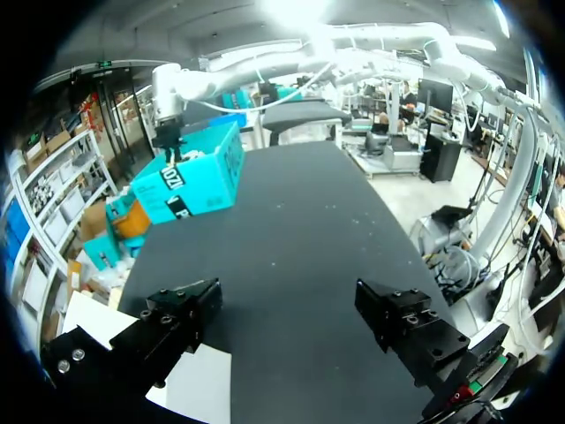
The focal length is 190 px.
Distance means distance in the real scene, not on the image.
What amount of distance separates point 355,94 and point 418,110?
5.845 feet

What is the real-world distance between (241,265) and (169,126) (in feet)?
1.610

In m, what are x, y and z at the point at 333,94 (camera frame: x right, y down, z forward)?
(1.011, -2.740, 3.420)

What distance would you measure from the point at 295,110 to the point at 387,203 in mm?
1216

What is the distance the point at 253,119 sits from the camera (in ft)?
5.006

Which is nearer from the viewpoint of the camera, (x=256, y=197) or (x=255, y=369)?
(x=255, y=369)

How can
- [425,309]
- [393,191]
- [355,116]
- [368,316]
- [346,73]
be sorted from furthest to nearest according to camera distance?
1. [355,116]
2. [393,191]
3. [346,73]
4. [368,316]
5. [425,309]

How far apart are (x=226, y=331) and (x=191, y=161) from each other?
36.7 centimetres

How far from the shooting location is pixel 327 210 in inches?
17.09

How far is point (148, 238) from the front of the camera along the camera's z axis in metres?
0.440

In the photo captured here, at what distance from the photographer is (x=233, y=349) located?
22.3 centimetres

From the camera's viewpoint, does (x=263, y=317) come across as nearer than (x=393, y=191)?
Yes

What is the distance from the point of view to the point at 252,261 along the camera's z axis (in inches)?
13.82

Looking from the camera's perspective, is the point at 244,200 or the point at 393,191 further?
the point at 393,191

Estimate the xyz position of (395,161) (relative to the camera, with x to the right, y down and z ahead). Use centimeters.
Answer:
(116.7, -61.0, 173.1)

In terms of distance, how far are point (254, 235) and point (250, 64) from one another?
51.4 centimetres

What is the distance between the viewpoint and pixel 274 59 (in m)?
0.422

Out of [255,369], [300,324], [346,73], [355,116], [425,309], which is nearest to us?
[425,309]

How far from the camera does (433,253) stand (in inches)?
32.80

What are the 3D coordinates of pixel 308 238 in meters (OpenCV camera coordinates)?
(0.042, 0.044, 0.376)

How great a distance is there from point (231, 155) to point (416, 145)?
2148 millimetres

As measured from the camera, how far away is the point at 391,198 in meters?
1.574

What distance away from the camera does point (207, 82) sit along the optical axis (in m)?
0.427
